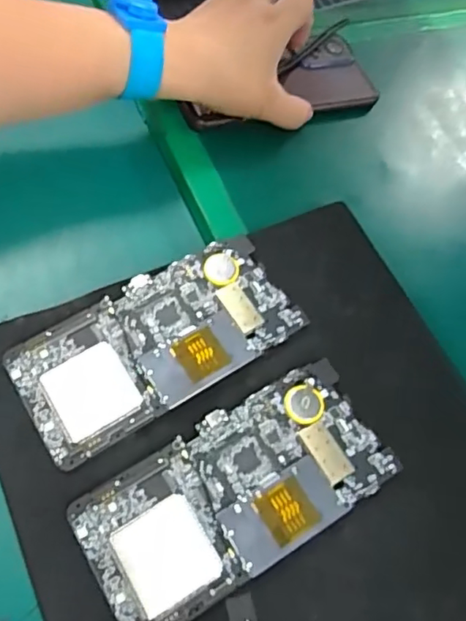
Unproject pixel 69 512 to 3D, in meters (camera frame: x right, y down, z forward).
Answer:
(-0.080, 0.098, 0.274)

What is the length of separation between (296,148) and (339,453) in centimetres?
24.6

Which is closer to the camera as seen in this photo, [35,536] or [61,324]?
[35,536]

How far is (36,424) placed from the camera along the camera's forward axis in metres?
0.29

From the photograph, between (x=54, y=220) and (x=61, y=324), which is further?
(x=54, y=220)

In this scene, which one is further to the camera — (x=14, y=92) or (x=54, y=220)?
(x=54, y=220)

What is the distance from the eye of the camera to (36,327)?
1.028 feet

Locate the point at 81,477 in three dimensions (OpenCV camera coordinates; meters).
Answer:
(-0.076, 0.083, 0.282)

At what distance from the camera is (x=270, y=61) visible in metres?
0.37

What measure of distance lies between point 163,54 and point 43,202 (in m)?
0.12

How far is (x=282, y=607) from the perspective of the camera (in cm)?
27.1

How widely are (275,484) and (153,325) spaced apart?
4.16 inches

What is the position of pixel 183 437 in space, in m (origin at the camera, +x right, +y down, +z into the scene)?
(-0.026, 0.066, 0.296)

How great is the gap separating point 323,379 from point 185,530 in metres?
0.12

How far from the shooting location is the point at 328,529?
28.6 centimetres

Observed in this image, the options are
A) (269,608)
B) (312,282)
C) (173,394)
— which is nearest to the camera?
(269,608)

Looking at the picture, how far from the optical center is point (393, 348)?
33.5cm

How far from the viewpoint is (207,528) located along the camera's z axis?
0.28 metres

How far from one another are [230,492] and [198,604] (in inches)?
2.03

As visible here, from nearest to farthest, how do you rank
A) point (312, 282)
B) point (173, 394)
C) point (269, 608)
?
point (269, 608), point (173, 394), point (312, 282)

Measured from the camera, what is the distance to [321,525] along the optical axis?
0.29 metres

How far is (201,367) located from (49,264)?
13.6 cm

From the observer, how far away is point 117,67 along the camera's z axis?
1.043 ft
